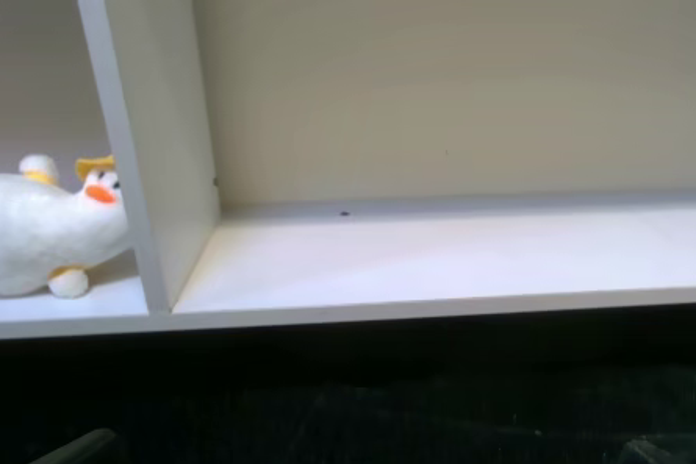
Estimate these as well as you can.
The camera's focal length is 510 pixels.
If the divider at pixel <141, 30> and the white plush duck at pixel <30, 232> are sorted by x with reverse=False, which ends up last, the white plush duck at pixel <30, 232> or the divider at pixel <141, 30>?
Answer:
the divider
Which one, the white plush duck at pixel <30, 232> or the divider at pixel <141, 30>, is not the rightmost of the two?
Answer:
the white plush duck
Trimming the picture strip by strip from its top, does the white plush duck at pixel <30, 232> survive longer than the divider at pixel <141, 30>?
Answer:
yes
